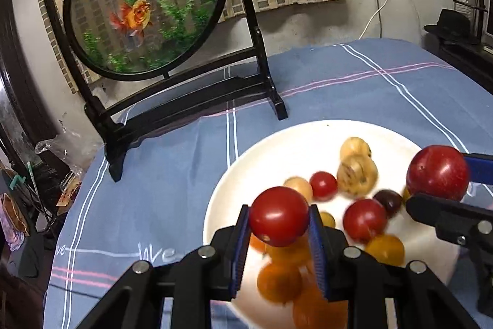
- Is the white oval plate at pixel (x=303, y=150) closer to the camera or farther from it than the red tomato at pixel (x=279, y=212)?
- Farther.
- Does the red tomato at pixel (x=279, y=212) have a width above 0.52 inches? True or false?
- True.
- which direction in depth does the red tomato at pixel (x=279, y=212) travel to get to the dark fruit at pixel (x=389, y=199): farther from the camera or closer to it?
- Farther.
- Holding the camera still, in which sideways direction must the dark fruit at pixel (x=389, y=199) be moved to be centred in the image?
- Left.
- What is the camera-frame offset (left/right, up/down, forward/back) of the white oval plate at pixel (x=303, y=150) relative to the small yellow fruit at pixel (x=353, y=145)? (in inches)
- 2.0 inches to the left, then 0.2 inches down, then 1.7 inches forward.
- Is the dark fruit at pixel (x=389, y=199) found to the left or right of the red tomato at pixel (x=279, y=212) in this wrist-cam image?
- Right.
- vertically in the picture, does the red tomato at pixel (x=279, y=212) go down or up to reach the white oval plate at pixel (x=303, y=150)?
- Up.
